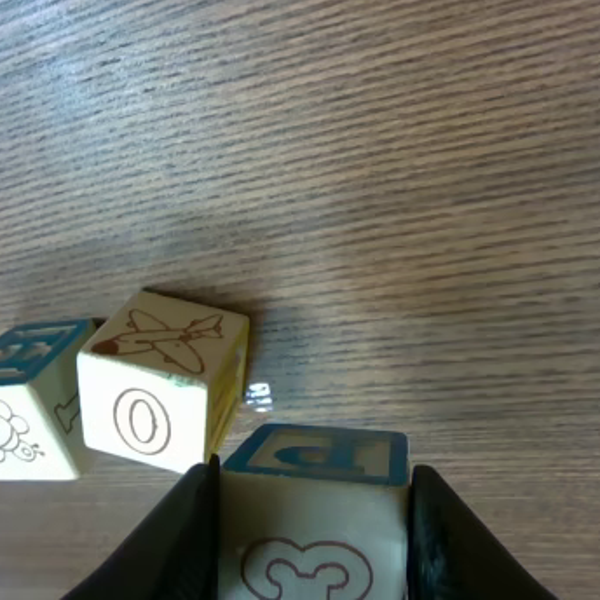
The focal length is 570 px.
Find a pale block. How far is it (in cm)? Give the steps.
Pixel: (313, 501)
Edges: (220, 511), (405, 511)
Size in the image = 405 - 220 = 185 px
Actual size ≈ 2.8 cm
Distance from the camera = focal length · actual size / size in the image = 570 · 2.8 / 185 = 8.6 cm
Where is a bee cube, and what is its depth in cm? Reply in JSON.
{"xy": [11, 393], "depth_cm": 13.1}
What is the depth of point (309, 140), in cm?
12.0
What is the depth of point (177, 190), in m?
0.13
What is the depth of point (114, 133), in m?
0.13
